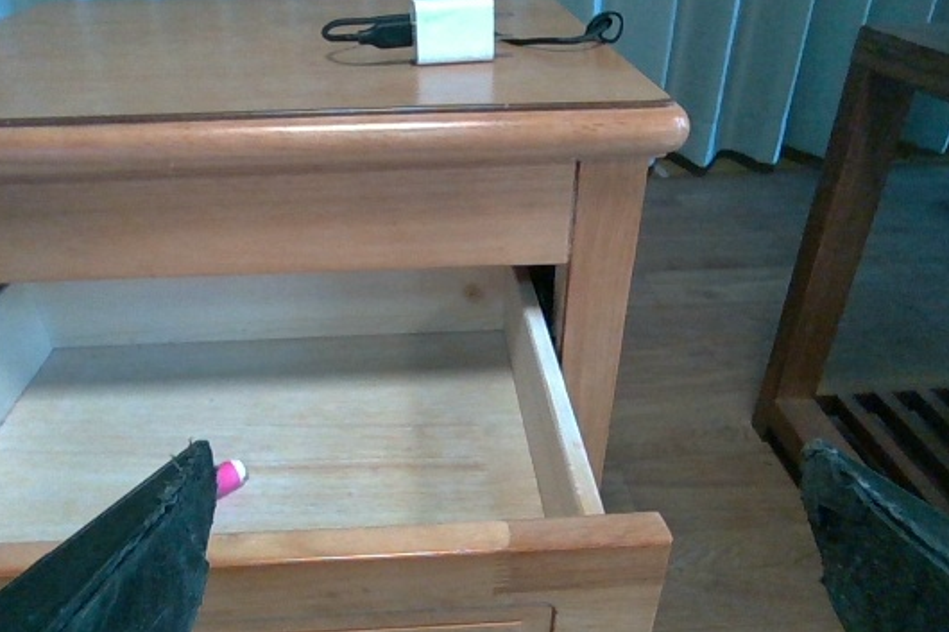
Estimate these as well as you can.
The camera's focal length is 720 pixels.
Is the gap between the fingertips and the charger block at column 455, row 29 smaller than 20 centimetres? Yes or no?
No
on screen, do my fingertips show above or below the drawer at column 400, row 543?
Above
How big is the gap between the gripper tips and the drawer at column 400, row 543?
Approximately 15.5 centimetres
